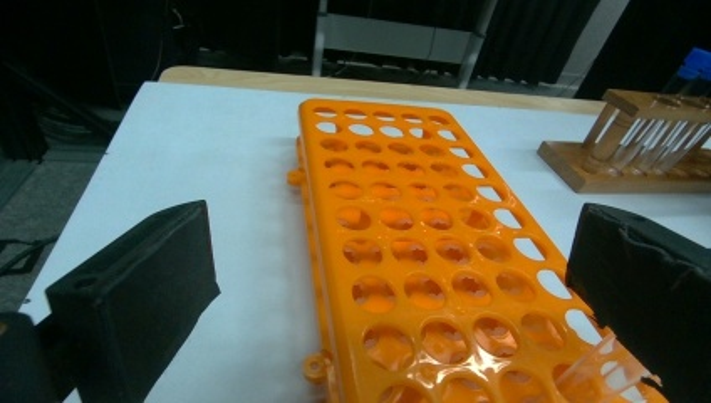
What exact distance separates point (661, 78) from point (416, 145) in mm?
1407

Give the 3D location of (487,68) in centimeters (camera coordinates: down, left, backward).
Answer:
(-87.2, -85.3, -235.4)

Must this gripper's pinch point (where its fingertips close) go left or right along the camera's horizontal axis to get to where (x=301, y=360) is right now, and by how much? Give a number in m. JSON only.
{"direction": "left", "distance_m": 0.036}

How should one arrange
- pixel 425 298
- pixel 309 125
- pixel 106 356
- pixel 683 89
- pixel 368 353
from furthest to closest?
pixel 683 89, pixel 309 125, pixel 425 298, pixel 368 353, pixel 106 356

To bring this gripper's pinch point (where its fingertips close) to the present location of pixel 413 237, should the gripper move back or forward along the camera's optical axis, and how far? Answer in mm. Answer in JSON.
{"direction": "forward", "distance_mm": 65}

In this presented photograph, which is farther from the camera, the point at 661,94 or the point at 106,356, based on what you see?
the point at 661,94

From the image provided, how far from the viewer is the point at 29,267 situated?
868 mm

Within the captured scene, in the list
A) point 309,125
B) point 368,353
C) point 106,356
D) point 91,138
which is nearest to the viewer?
point 106,356

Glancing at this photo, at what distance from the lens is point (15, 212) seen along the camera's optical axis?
0.98m

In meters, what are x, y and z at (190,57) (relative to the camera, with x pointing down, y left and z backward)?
(-0.679, 0.776, -1.701)

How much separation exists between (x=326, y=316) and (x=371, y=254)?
1.33 inches

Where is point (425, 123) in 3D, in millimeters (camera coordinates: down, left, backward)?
(-60, -53, -277)

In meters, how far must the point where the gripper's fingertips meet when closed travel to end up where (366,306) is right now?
0.05

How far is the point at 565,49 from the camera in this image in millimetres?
2397

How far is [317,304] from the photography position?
16.9 centimetres

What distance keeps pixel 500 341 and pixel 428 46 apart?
181.7 cm

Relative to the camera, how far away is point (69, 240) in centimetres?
20.2

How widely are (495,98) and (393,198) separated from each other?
412 millimetres

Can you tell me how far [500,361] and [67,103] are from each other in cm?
140.3

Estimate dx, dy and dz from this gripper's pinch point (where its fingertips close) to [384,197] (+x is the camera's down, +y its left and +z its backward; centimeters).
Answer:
(-1.0, -0.7, -8.8)

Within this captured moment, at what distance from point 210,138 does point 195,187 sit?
2.52 inches

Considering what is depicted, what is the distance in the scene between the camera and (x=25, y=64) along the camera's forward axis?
1.07 metres

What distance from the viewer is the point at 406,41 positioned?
1.71m

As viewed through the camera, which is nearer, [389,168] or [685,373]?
[685,373]

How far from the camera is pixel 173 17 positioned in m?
1.55

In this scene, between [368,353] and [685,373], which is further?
[368,353]

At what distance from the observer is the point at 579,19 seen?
7.461 feet
